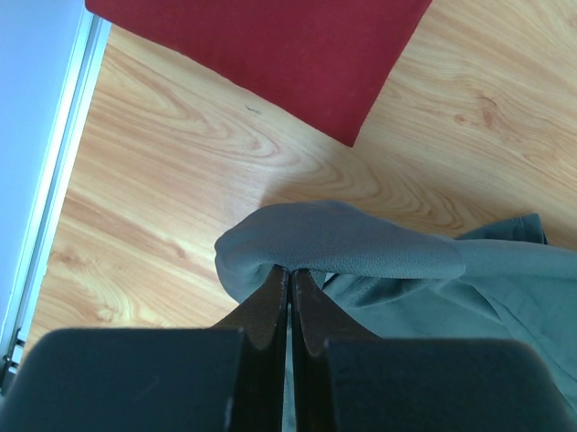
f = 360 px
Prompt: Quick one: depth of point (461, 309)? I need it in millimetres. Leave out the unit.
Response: 296

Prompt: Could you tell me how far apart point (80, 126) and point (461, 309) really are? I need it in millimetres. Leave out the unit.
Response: 360

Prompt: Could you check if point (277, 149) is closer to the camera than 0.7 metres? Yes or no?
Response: Yes.

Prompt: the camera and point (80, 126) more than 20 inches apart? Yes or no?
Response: No.

